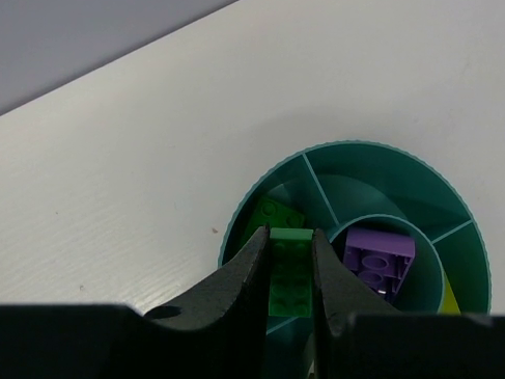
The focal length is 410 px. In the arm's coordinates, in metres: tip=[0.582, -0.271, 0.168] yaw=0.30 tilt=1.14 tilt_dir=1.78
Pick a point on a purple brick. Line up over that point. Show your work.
Purple brick: pixel (379, 256)
Spot straight below the gripper: (291, 234)
Error right in the image ~ 0.046 m
Error up in the image ~ -0.005 m
Image right, in the arm's axes = (cos(yaw), sin(yaw)) = (cos(0.30), sin(0.30)) = (0.955, 0.296)
Image up, in the arm's axes = (-sin(yaw), cos(yaw)) = (-0.296, 0.955)
Move = error right * image right + error up * image up = 0.046 * (0.955, 0.296) + (-0.005) * (-0.296, 0.955) = (0.045, 0.009) m
New position = tip + move = (0.582, -0.271) + (0.045, 0.009) = (0.627, -0.262) m
Distance to move = sqrt(0.045**2 + 0.009**2) = 0.046 m
Lined up to begin with (within 0.02 m)? 0.046 >= 0.02, so no
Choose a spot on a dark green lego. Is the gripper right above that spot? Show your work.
Dark green lego: pixel (291, 281)
Spot straight below the gripper: (291, 234)
Error right in the image ~ -0.001 m
Error up in the image ~ -0.016 m
Image right, in the arm's axes = (cos(yaw), sin(yaw)) = (cos(0.30), sin(0.30)) = (0.955, 0.296)
Image up, in the arm's axes = (-sin(yaw), cos(yaw)) = (-0.296, 0.955)
Move = error right * image right + error up * image up = -0.001 * (0.955, 0.296) + (-0.016) * (-0.296, 0.955) = (0.004, -0.016) m
New position = tip + move = (0.582, -0.271) + (0.004, -0.016) = (0.586, -0.287) m
Distance to move = sqrt(0.004**2 + (-0.016)**2) = 0.016 m
Lined up (within 0.02 m)? 0.016 < 0.02, so yes
